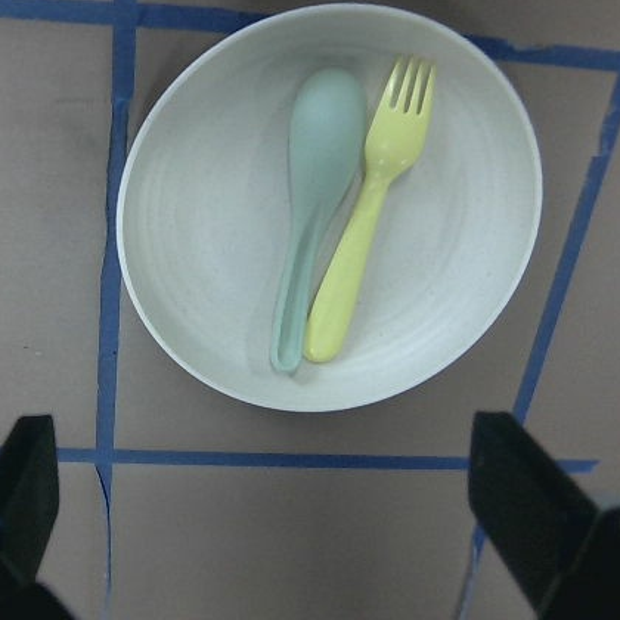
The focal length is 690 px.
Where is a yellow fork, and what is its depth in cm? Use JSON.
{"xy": [402, 117], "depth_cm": 31.1}
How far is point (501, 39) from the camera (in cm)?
31.9
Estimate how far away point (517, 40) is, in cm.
32.0
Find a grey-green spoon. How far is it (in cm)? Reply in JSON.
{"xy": [326, 124], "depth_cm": 31.5}
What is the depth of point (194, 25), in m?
0.30
